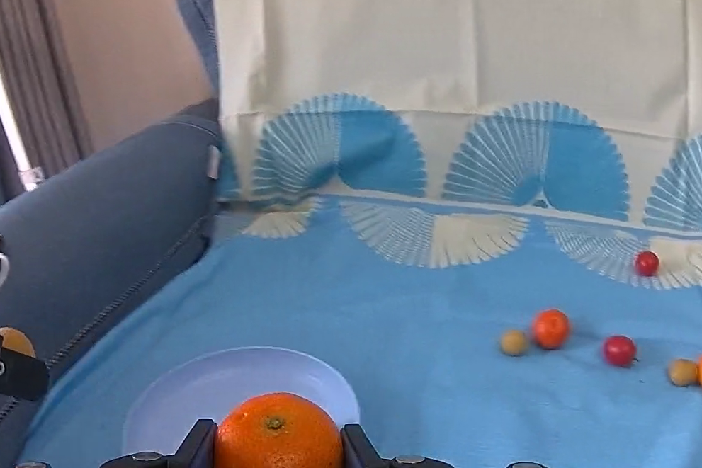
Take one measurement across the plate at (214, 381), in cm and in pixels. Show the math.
Actual size ≈ 19.1 cm
Edges: (128, 412), (345, 379)
Size in pixels = √((345 − 128)² + (412 − 379)²) = 219 px
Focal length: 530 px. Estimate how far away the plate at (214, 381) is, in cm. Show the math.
Depth = focal length × actual size ÷ size in pixels = 530 × 19.1 ÷ 219 = 46.2 cm
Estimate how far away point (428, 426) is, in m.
0.423
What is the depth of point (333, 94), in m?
0.709
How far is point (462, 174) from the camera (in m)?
0.690
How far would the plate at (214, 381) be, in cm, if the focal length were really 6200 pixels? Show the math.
Depth = focal length × actual size ÷ size in pixels = 6200 × 19.1 ÷ 219 = 540.7 cm
